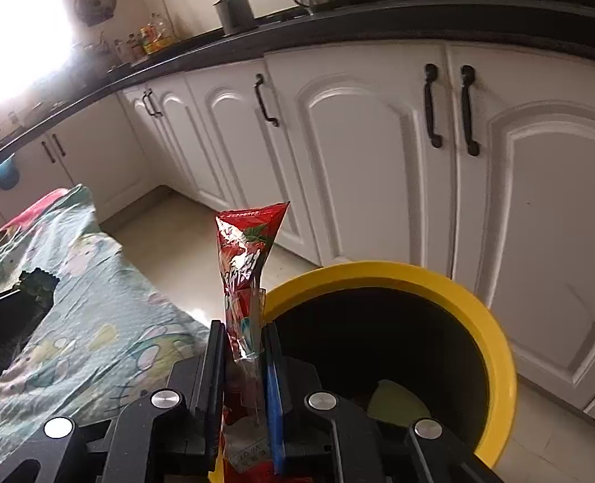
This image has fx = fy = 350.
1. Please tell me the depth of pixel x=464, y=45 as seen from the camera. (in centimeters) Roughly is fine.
The depth is 36 cm.
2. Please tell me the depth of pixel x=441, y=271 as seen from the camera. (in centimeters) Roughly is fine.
The depth is 64 cm.
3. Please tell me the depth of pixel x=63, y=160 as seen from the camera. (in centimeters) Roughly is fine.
The depth is 140 cm.
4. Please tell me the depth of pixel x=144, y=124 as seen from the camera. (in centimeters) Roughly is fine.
The depth is 147 cm.
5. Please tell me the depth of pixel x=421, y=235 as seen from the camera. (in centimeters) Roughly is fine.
The depth is 63 cm.
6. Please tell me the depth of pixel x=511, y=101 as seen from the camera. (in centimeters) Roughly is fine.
The depth is 35 cm.
